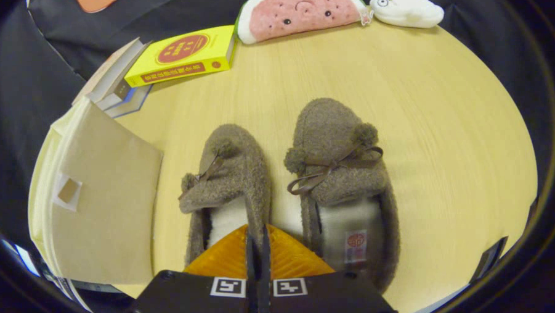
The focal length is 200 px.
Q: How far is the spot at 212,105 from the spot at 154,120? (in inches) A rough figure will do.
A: 5 in
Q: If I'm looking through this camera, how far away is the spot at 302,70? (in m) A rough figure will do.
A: 0.30 m
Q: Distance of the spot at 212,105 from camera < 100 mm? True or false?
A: False
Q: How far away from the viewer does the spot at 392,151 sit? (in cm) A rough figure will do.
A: 20 cm
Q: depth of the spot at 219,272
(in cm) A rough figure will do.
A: 8 cm
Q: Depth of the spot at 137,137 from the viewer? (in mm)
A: 224 mm
